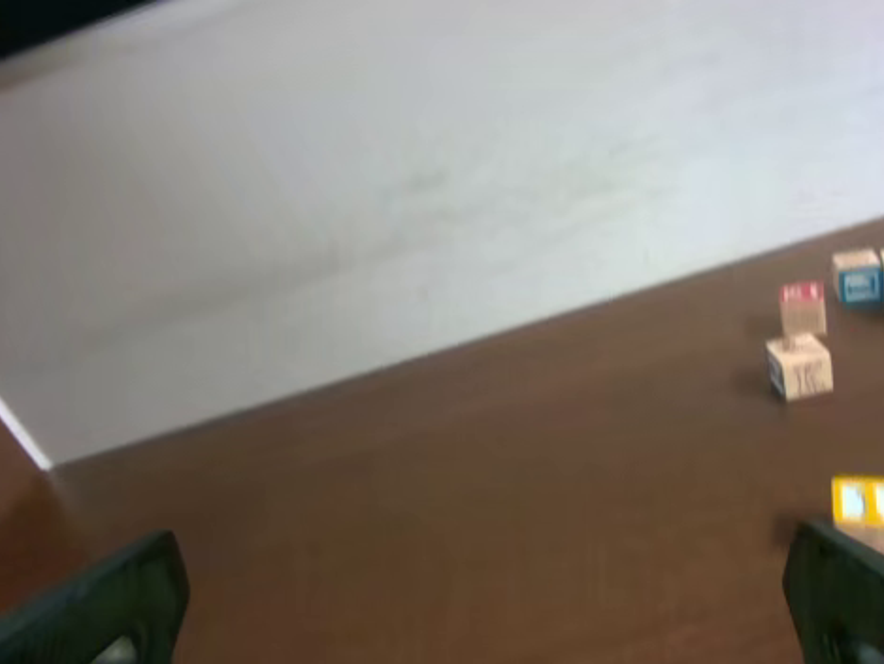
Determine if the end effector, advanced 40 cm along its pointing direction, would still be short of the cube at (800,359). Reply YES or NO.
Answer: NO
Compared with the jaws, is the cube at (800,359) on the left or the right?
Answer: right
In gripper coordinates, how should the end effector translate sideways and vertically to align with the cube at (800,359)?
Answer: right 20.0 cm / down 11.2 cm
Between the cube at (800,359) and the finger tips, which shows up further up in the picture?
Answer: the cube at (800,359)
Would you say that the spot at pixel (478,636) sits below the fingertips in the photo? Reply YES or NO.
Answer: YES
